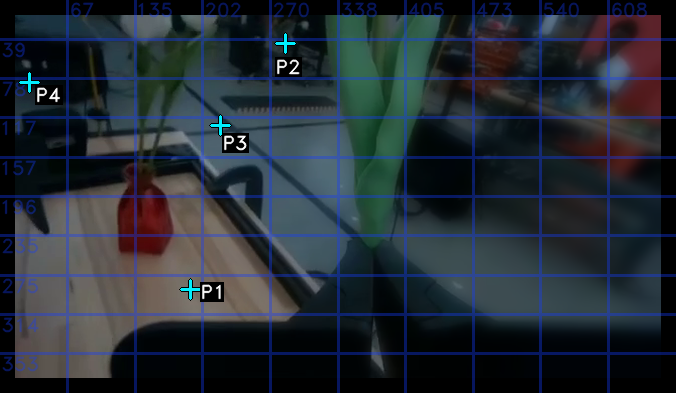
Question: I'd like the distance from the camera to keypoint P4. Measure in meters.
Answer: ~2.83 m

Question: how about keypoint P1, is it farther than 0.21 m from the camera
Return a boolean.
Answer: true

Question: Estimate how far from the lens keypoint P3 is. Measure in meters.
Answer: ~2.89 m

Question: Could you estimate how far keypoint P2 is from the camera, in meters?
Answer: ~4.55 m

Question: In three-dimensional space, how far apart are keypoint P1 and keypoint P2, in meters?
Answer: ~4.78 m

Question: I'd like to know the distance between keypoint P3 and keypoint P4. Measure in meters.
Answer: ~1.68 m

